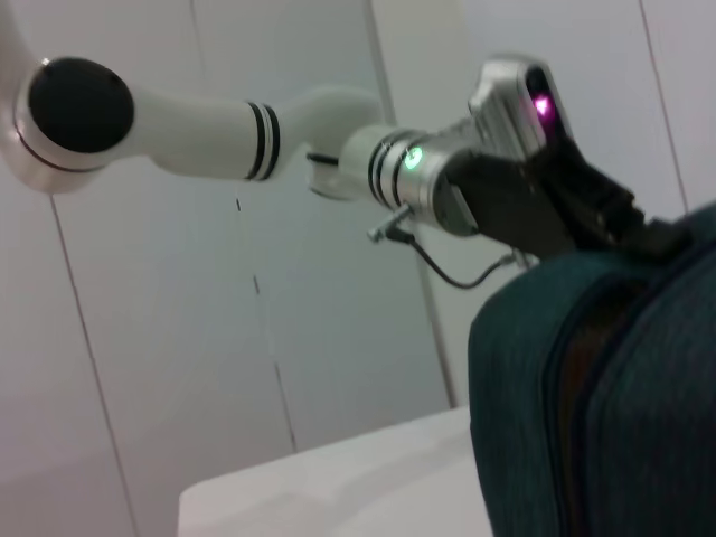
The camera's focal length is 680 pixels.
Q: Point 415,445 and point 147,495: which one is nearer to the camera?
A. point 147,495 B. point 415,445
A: B. point 415,445
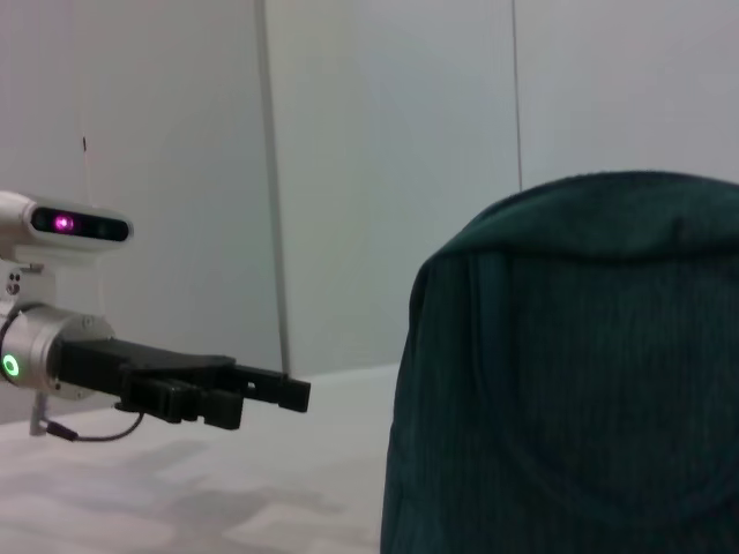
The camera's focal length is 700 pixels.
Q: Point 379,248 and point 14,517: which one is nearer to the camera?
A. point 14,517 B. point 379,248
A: A. point 14,517
